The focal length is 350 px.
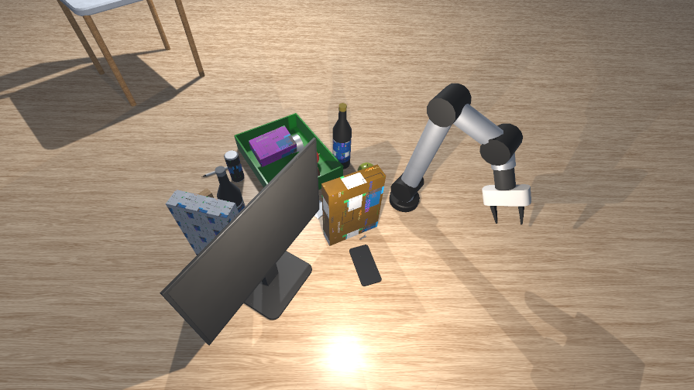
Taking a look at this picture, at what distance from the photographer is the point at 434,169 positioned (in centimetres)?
150.6

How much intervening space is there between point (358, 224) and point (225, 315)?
51.6 cm

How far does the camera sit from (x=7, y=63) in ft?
6.307

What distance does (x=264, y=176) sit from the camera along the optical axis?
4.752ft

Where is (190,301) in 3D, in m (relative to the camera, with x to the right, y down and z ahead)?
(-0.344, 0.233, 0.764)

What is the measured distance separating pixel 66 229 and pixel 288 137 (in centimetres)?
87.1

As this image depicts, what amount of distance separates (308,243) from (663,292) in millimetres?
1217

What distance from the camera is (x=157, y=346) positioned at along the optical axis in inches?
40.08

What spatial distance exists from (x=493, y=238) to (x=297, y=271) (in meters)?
0.728

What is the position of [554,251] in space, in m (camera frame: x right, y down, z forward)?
(0.751, 0.206, 1.263)

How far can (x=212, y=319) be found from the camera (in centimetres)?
88.5

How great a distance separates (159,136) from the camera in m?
1.585

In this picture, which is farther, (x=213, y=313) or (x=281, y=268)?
(x=281, y=268)

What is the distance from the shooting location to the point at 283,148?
4.599ft

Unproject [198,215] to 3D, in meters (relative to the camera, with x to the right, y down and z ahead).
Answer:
(-0.402, 0.056, 0.946)

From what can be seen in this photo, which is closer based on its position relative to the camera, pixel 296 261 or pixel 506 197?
pixel 506 197

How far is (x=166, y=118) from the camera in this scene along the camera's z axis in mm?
1665

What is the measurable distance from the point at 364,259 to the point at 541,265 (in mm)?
625

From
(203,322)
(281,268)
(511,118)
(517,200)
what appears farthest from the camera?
(511,118)

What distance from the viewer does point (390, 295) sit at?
113.8 centimetres

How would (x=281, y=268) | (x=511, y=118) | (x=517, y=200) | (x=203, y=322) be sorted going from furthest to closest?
(x=511, y=118), (x=281, y=268), (x=517, y=200), (x=203, y=322)

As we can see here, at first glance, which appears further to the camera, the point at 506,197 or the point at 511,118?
the point at 511,118

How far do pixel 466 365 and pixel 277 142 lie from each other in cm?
102.6
